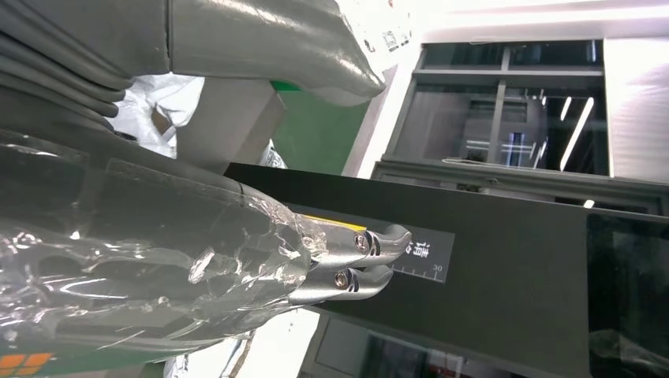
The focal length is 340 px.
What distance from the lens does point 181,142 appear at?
0.39 m
